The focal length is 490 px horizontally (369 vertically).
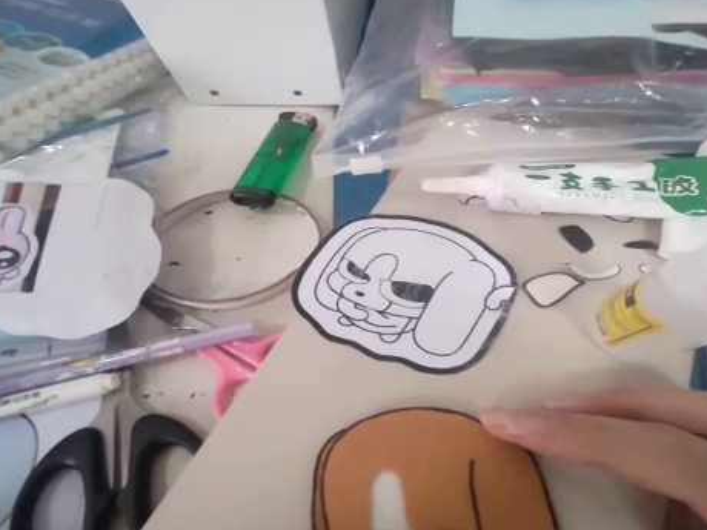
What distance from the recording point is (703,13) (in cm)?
18.1

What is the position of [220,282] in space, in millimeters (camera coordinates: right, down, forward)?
(-59, 10, 220)

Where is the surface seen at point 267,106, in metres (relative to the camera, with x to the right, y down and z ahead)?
(-0.050, -0.122, 0.274)

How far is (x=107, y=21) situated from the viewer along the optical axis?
262 millimetres

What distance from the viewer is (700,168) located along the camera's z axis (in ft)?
0.613

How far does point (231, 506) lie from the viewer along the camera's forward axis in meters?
0.150

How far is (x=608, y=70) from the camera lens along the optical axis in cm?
17.1

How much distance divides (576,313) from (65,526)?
20.0 centimetres

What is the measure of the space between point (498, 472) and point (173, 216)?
19.7cm

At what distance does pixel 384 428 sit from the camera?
0.506 ft

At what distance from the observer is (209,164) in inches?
10.18

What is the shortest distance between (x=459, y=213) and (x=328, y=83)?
13.8cm

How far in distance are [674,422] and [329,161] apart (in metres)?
0.152

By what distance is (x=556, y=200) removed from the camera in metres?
0.182

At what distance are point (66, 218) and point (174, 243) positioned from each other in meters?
0.048

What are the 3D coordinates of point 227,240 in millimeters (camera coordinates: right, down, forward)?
(-60, -16, 233)

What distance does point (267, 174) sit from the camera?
0.764ft
